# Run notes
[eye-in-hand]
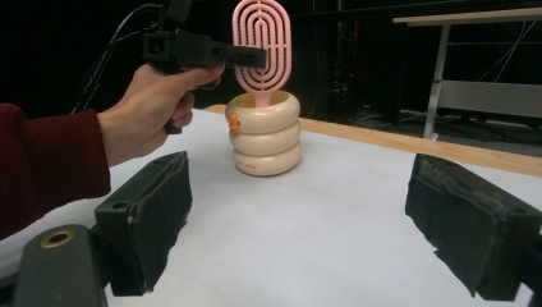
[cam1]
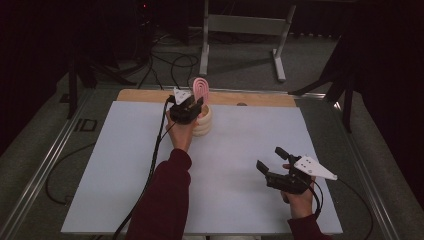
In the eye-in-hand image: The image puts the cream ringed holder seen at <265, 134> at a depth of 358mm.
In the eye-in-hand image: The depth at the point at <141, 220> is 70mm.
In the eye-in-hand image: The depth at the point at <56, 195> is 247mm.
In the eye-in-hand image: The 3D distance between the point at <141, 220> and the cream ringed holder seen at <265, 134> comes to 292mm.
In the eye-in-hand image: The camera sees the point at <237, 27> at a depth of 332mm.
